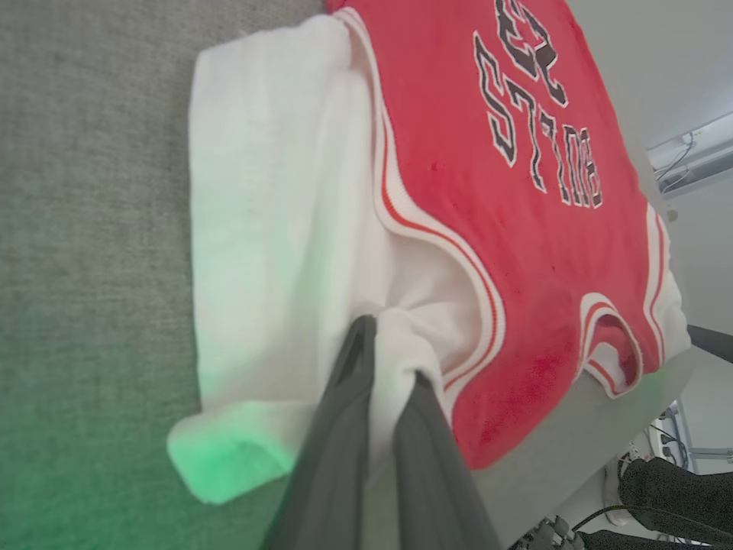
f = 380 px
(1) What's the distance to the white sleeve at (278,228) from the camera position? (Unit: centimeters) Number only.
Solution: 9.8
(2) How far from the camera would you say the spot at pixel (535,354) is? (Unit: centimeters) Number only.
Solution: 17.6
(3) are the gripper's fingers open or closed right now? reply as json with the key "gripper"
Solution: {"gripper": "closed"}
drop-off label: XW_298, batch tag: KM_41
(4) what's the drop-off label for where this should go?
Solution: it's XW_298
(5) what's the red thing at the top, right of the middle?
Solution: it's a red sports jersey with dark lettering on it.
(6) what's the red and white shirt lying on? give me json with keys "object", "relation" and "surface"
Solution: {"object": "red and white shirt", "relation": "on", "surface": "grey surface"}
